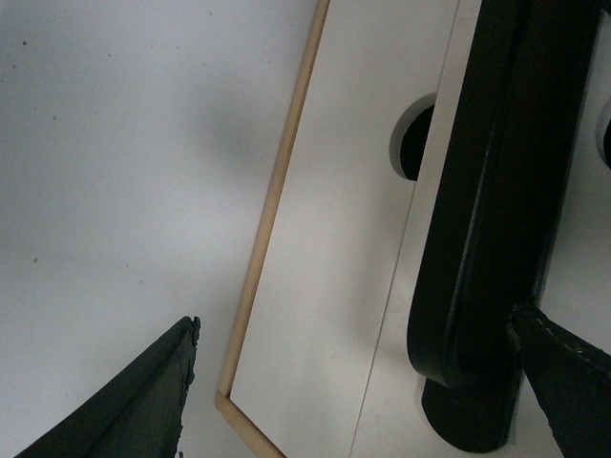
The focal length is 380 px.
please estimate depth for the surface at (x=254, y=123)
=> 24.4 centimetres.
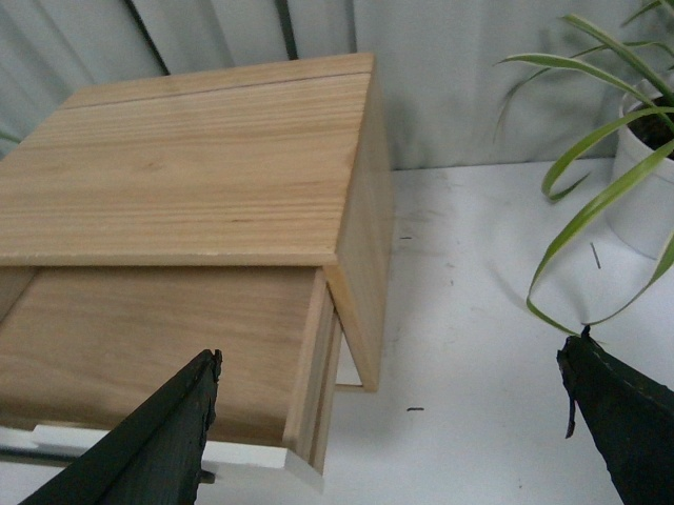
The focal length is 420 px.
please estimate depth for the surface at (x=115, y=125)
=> 41.4 centimetres.
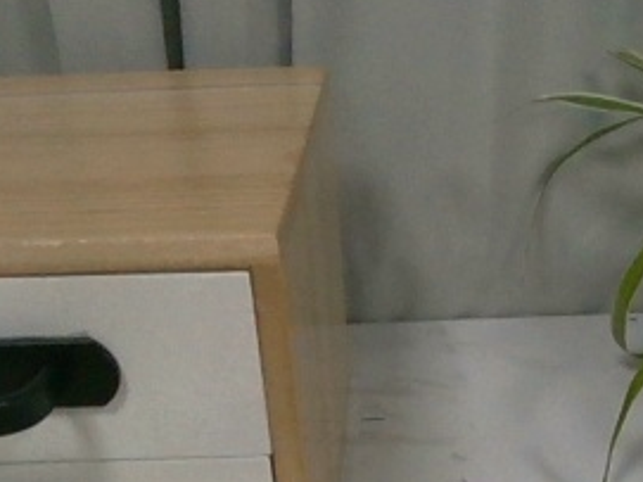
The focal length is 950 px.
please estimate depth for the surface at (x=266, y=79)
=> 55.5 centimetres.
